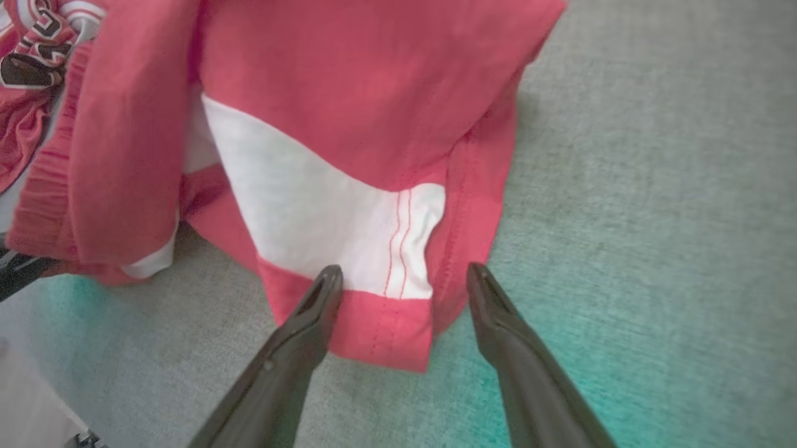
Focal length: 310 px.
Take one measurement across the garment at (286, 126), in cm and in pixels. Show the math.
Physical size ≈ 17.2 cm
Edges: (70, 59), (501, 194)
Size in pixels = √((501 − 70)² + (194 − 59)²) = 452 px
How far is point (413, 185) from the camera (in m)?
0.115
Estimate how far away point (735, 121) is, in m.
0.098
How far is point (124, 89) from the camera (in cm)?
8.6
